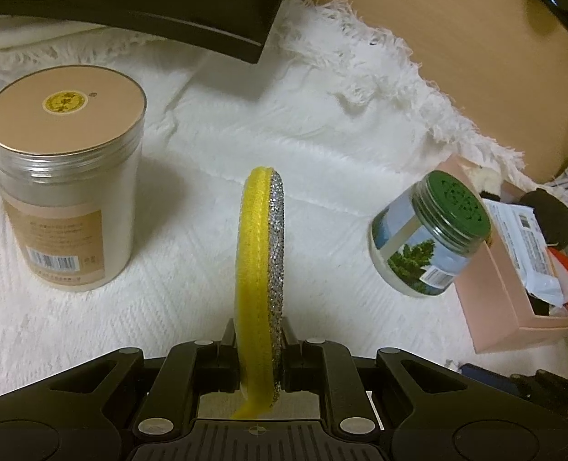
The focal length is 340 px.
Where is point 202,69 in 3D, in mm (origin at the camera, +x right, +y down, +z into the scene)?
(-71, -148, 280)

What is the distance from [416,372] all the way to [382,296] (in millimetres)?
174

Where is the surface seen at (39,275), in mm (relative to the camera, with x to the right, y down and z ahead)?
(-132, 24, 149)

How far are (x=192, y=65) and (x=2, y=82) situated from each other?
16.8 centimetres

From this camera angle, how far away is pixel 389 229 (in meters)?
0.248

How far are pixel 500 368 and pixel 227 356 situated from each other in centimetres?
28.6

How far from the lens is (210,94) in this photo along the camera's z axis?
11.46 inches

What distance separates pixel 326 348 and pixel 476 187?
0.323m

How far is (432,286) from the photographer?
23.6 centimetres

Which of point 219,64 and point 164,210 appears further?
point 219,64

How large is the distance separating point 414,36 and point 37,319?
425 millimetres

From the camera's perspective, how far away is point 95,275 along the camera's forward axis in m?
0.159

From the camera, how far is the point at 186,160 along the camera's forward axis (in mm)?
262

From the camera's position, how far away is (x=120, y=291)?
175 mm

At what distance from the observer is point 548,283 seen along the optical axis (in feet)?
0.826

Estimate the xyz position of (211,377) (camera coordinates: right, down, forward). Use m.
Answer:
(-0.020, 0.042, 0.089)

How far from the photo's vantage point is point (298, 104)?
0.312 metres

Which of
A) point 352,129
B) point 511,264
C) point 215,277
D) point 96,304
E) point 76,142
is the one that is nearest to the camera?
point 76,142

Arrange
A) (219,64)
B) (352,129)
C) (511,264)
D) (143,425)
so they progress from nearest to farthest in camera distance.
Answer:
(143,425) < (511,264) < (219,64) < (352,129)

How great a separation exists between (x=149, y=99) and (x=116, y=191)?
175mm

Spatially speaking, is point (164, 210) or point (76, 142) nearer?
point (76, 142)

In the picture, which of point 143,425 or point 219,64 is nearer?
point 143,425

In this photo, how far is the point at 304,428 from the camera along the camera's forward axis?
2.34 inches
